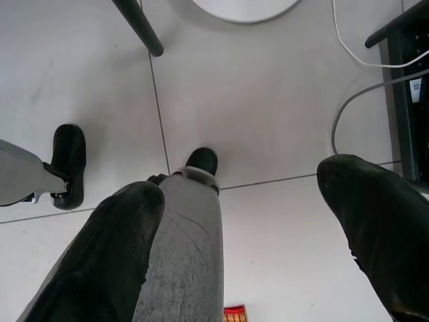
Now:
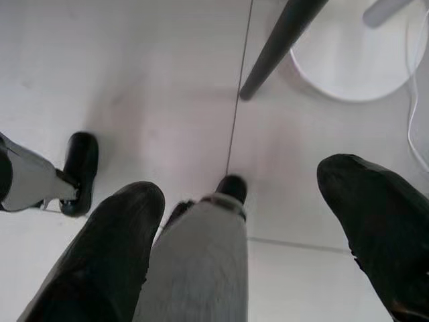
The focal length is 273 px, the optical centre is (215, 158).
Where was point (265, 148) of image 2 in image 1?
[193, 98]
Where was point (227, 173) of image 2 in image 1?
[163, 134]
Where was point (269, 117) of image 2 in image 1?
[188, 65]
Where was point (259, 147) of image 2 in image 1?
[186, 99]
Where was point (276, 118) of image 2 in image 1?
[195, 63]
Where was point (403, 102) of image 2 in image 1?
[321, 3]
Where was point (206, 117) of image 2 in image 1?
[123, 86]
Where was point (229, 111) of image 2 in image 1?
[145, 72]
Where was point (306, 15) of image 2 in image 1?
out of view
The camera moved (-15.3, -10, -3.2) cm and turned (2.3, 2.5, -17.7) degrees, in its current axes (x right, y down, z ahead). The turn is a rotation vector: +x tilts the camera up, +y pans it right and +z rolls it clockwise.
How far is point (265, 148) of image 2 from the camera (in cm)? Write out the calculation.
Match in image 1: (193, 98)
Lens distortion: small
With the camera's turn undone = (193, 98) rotated by (-2.3, -2.5, 17.7) degrees = (199, 103)
Disparity in x = 199 - 265 = -66 px
Pixels from centre = 199 - 215 = -16 px
Depth = (focal length · move right - pixels from centre · move ahead) / disparity = (273 · (-15.3) - (-16) · (-3.2)) / (-66) = (-4176.9 - 51.2) / (-66) = -4228.1 / (-66) = 64.1 cm
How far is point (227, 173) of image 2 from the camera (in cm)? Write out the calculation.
Match in image 1: (163, 134)
Lens distortion: small
With the camera's turn undone = (163, 134) rotated by (-2.3, -2.5, 17.7) degrees = (159, 128)
Disparity in x = 159 - 227 = -68 px
Pixels from centre = 159 - 215 = -56 px
Depth = (focal length · move right - pixels from centre · move ahead) / disparity = (273 · (-15.3) - (-56) · (-3.2)) / (-68) = (-4176.9 - 179.2) / (-68) = -4356.1 / (-68) = 64.1 cm
